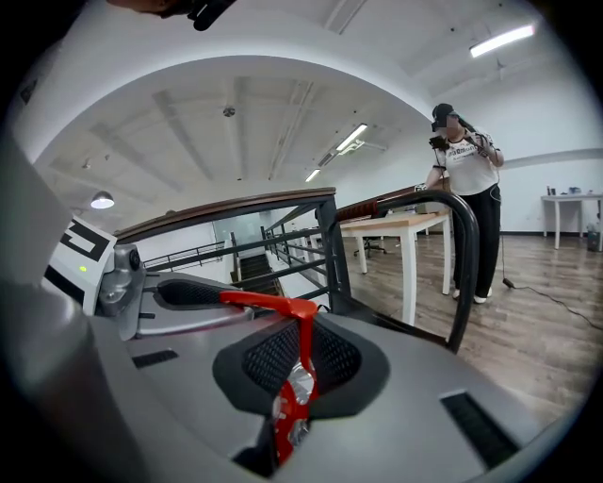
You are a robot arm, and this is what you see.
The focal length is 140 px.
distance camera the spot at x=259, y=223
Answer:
7.40 m
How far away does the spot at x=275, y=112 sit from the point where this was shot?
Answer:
2.58 m
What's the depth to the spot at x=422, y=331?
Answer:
0.23 m
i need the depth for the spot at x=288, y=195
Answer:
0.72 m
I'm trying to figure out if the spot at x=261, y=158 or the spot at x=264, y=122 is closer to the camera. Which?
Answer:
the spot at x=264, y=122
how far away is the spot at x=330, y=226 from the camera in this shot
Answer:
0.59 m
